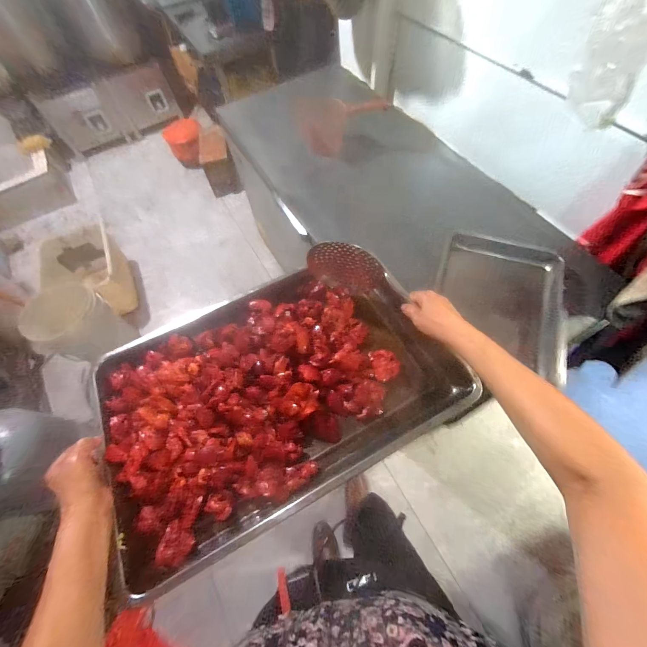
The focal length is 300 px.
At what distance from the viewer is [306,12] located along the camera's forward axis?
1623mm

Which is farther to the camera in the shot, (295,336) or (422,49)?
(422,49)

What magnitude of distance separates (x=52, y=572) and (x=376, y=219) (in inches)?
46.93

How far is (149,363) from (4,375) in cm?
154.9

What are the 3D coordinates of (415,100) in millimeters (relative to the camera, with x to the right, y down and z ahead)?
(390, -941, 1247)

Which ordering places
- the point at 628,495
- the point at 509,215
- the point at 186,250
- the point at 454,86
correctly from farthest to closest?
the point at 186,250
the point at 454,86
the point at 509,215
the point at 628,495

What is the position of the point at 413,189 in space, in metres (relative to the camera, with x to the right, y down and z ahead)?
(0.333, -0.493, 1.091)

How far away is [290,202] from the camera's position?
3.355 feet

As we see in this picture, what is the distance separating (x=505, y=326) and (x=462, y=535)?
108.6 cm

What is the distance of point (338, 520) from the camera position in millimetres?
1280

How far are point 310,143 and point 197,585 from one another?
69.87 inches

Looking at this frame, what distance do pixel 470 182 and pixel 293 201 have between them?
607mm

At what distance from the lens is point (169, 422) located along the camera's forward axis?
499 millimetres

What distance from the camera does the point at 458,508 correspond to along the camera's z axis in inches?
51.65

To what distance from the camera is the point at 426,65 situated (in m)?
1.124

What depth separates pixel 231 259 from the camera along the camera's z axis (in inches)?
81.92

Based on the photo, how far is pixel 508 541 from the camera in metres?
1.227

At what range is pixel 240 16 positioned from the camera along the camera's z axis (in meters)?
1.702

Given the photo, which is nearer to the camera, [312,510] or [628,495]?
[628,495]

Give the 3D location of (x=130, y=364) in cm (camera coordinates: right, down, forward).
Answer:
(-37.1, 7.8, 56.8)

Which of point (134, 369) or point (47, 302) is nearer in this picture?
point (134, 369)

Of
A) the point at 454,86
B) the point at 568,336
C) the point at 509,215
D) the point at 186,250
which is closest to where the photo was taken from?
the point at 568,336

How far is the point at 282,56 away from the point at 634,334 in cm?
222.0
